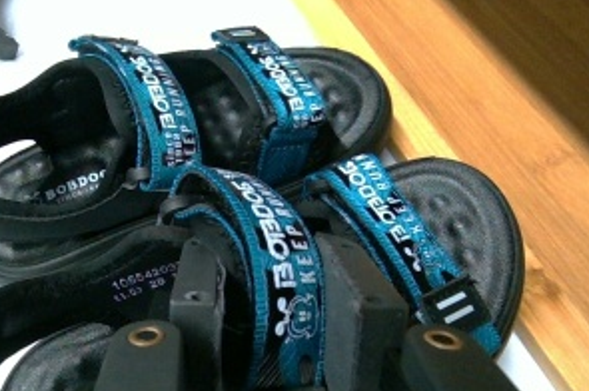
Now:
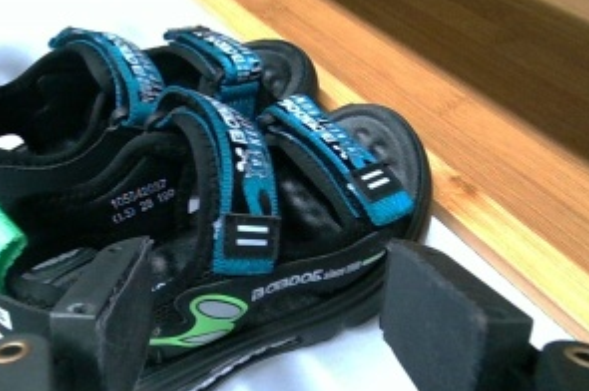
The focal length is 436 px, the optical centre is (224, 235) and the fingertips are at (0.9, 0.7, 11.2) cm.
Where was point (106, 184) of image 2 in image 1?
[107, 269]
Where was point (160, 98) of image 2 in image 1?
[185, 174]
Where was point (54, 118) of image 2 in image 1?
[72, 123]
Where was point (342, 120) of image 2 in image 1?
[416, 176]
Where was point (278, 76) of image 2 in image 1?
[344, 107]
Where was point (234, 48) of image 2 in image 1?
[294, 87]
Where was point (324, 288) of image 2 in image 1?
out of view
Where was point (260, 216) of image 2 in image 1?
out of view
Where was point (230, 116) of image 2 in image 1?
[277, 235]
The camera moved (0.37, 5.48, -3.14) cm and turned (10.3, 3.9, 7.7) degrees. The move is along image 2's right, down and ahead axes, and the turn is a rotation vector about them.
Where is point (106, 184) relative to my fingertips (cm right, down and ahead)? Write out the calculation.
Match in image 1: (107, 269)
Lens distortion: small
Without the rotation = (107, 269) rotated by (-10.3, -3.9, -7.7) degrees = (81, 370)
Shift in y = 370 - 184 = 186 px
Pixels from centre = 370 - 235 = 135 px
Depth = (focal length * move down - pixels from centre * move ahead) / shift = (436 * 5.48 - 135 * (-3.14)) / 186 = (2389.28 - (-423.9)) / 186 = 2813.18 / 186 = 15.1 cm
Right of the camera = (x - centre x) * depth / focal length = (106 - 224) * 15.1 / 436 = -4.1 cm
Down from the camera = (y - centre y) * depth / focal length = (184 - 235) * 15.1 / 436 = -1.8 cm
From the fingertips = (right, down, depth) - fingertips = (-4.1, -1.8, 15.1) - (0.9, 0.7, 11.2) = (-5.0, -2.5, 3.9) cm
Between the fingers? no
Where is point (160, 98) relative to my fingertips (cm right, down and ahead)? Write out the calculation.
Match in image 1: (185, 174)
Lens distortion: small
Without the rotation = (185, 174) rotated by (-10.3, -3.9, -7.7) degrees = (153, 260)
Shift in y = 260 - 98 = 162 px
Pixels from centre = 260 - 235 = 25 px
Depth = (focal length * move down - pixels from centre * move ahead) / shift = (436 * 5.48 - 25 * (-3.14)) / 162 = (2389.28 - (-78.5)) / 162 = 2467.78 / 162 = 15.2 cm
Right of the camera = (x - centre x) * depth / focal length = (160 - 224) * 15.2 / 436 = -2.2 cm
Down from the camera = (y - centre y) * depth / focal length = (98 - 235) * 15.2 / 436 = -4.8 cm
From the fingertips = (right, down, depth) - fingertips = (-2.2, -4.8, 15.2) - (0.9, 0.7, 11.2) = (-3.1, -5.5, 4.0) cm
Between the fingers? no
